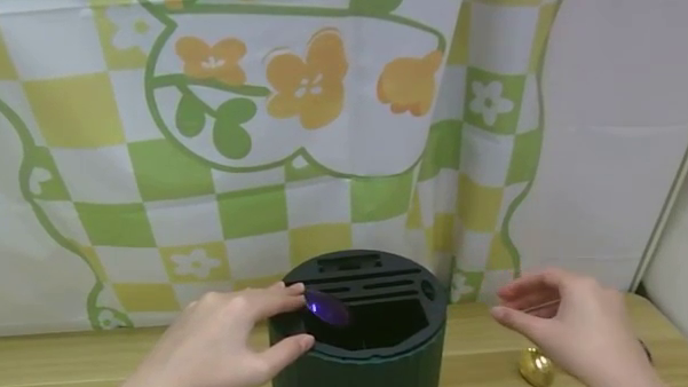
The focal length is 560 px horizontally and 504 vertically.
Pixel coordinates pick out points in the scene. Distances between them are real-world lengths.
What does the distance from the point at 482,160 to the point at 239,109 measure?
0.295m

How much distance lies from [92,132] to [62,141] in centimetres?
2.9

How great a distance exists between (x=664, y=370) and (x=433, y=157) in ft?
1.276

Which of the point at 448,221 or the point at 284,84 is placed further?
the point at 448,221

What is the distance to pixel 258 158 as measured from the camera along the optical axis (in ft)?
1.833

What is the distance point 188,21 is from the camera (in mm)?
484

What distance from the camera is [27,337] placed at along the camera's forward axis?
0.701 metres

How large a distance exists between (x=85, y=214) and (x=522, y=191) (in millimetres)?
493

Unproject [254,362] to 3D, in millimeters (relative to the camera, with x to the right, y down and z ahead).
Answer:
(-58, 123, 353)

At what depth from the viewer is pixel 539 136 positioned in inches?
26.11

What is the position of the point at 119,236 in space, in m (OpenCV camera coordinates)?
(-0.238, 0.050, 0.579)

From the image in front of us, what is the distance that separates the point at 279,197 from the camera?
0.598 metres

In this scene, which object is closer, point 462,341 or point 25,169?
point 25,169

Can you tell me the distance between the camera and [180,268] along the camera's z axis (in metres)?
0.619

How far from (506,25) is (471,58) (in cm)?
5.0

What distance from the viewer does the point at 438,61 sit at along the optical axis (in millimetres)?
561

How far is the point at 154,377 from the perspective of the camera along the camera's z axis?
0.330 meters

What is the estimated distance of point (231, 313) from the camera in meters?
0.370

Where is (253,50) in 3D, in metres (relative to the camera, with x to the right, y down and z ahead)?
(-0.079, -0.137, 0.503)

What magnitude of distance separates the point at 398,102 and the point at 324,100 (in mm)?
74
